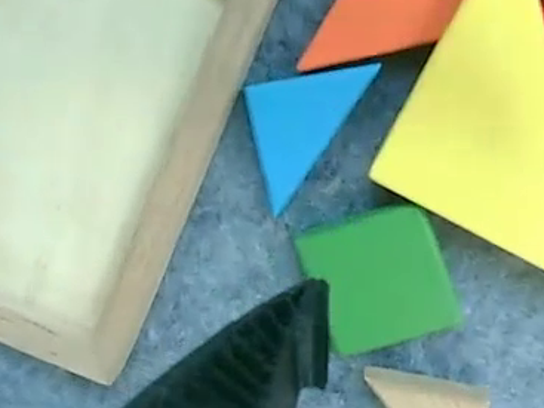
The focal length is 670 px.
The small blue triangle at x=301, y=122 lies at roughly 165 millimetres from the camera.
From the viewpoint of this photo, the big yellow triangle at x=501, y=129 is 152 millimetres away.
Along the camera's viewing axis, the green square at x=378, y=276 is 169 millimetres out.
The estimated depth of point x=467, y=189 from the camera is 156 millimetres.
The straight-line distance between the green square at x=378, y=276 and point x=217, y=27 is 73 millimetres.
Looking through the camera, point x=482, y=45 is about 148 millimetres away.
By my estimate, point x=341, y=48 is 159 millimetres from the camera.
Along the camera's viewing axis, point x=214, y=229 is 182 millimetres out.
